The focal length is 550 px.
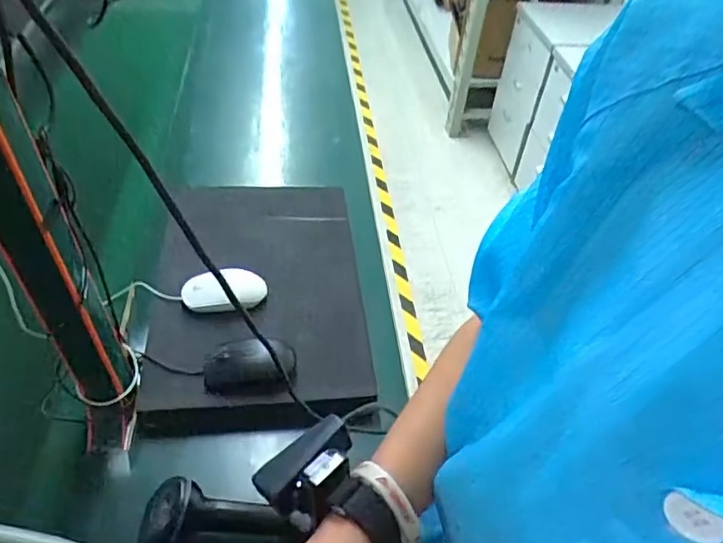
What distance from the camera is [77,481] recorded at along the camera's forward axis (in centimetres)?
60.3

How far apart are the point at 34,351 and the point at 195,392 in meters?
0.178

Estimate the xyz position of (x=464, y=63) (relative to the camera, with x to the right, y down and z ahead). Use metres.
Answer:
(0.424, -0.856, 2.264)

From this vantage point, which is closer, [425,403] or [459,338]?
[425,403]

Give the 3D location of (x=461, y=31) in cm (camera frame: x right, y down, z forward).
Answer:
(40.5, -97.8, 223.6)

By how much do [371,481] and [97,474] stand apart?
1.345 feet

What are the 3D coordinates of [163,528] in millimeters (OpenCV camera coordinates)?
(-188, 244, 521)

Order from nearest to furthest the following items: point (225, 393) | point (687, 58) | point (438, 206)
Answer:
point (687, 58), point (225, 393), point (438, 206)

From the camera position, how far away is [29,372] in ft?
1.844

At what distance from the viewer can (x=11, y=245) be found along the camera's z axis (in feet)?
1.555

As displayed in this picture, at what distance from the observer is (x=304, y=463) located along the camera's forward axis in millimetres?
365

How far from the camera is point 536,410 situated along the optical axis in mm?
269

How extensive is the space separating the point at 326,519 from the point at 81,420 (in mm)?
389

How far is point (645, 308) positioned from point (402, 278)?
1557 mm

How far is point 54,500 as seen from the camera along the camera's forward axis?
23.18 inches

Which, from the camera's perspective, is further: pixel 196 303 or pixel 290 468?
pixel 196 303

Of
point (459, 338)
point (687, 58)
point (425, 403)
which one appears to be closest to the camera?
point (687, 58)

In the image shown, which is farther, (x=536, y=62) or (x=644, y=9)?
(x=536, y=62)

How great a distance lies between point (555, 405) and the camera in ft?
0.838

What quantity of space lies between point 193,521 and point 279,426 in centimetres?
16.6

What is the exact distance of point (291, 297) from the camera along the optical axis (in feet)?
2.520

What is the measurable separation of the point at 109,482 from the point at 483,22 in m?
2.196

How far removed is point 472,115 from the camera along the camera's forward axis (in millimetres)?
2407
